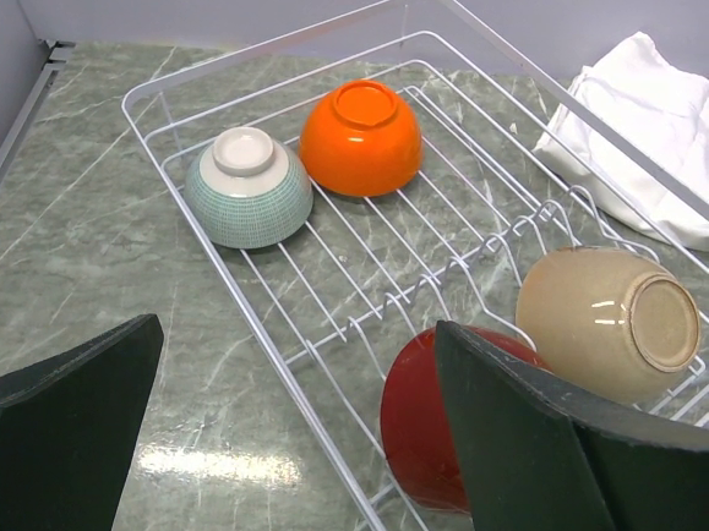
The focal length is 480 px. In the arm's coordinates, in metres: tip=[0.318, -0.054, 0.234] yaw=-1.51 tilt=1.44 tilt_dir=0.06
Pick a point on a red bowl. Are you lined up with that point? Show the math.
Red bowl: pixel (413, 421)
Going straight down, the gripper lands at: (287, 464)
Error right in the picture ≈ 0.066 m
Error up in the picture ≈ 0.006 m
Picture right, in the arm's axes = (cos(yaw), sin(yaw)) = (cos(-1.51), sin(-1.51)) = (0.061, -0.998)
Picture up, in the arm's axes = (-sin(yaw), cos(yaw)) = (0.998, 0.061)
Move = error right × picture right + error up × picture up = 0.066 × (0.061, -0.998) + 0.006 × (0.998, 0.061) = (0.010, -0.066) m
Target = tip + move = (0.318, -0.054) + (0.010, -0.066) = (0.328, -0.120) m
Length of the move = √(0.010² + (-0.066)²) = 0.067 m
Lined up (within 0.02 m)? 0.067 ≥ 0.02, so no
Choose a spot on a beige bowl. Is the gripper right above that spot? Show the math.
Beige bowl: pixel (609, 318)
Going straight down, the gripper lands at: (287, 464)
Error right in the picture ≈ 0.185 m
Error up in the picture ≈ 0.065 m
Picture right, in the arm's axes = (cos(yaw), sin(yaw)) = (cos(-1.51), sin(-1.51)) = (0.061, -0.998)
Picture up, in the arm's axes = (-sin(yaw), cos(yaw)) = (0.998, 0.061)
Move = error right × picture right + error up × picture up = 0.185 × (0.061, -0.998) + 0.065 × (0.998, 0.061) = (0.076, -0.181) m
Target = tip + move = (0.318, -0.054) + (0.076, -0.181) = (0.394, -0.235) m
Length of the move = √(0.076² + (-0.181)²) = 0.196 m
Lined up (within 0.02 m)? 0.196 ≥ 0.02, so no
